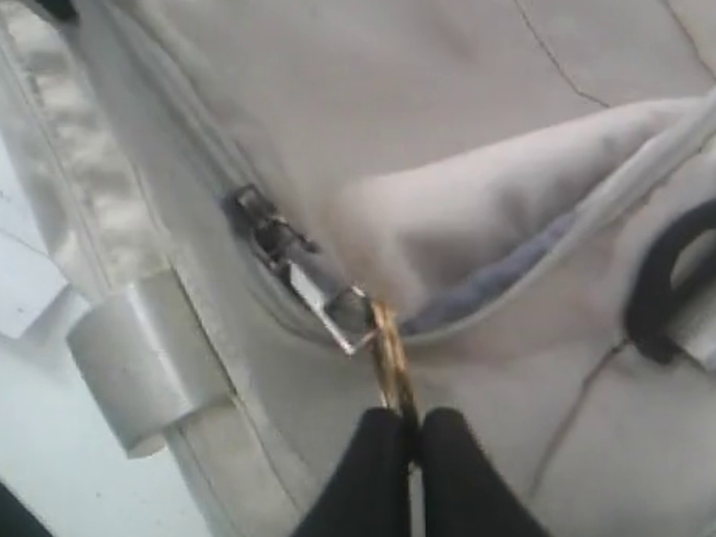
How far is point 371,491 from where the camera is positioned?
3.61 inches

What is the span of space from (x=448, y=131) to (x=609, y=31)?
0.099 m

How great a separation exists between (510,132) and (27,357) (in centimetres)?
23.5

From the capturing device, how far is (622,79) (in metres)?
0.353

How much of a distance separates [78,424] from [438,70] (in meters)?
0.220

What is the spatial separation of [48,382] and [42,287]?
1.69 inches

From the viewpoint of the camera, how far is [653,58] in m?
0.357

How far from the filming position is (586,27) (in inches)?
14.13

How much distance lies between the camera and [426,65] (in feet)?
1.111

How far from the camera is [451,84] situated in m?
0.341

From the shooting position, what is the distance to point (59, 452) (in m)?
0.337

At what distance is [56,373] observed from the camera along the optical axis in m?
0.345

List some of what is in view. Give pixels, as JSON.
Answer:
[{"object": "pull ring", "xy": [389, 365]}]

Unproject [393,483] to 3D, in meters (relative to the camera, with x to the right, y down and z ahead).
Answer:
(0.004, 0.026, 0.094)

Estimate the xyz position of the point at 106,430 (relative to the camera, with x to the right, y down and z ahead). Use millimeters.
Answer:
(-108, 70, 338)
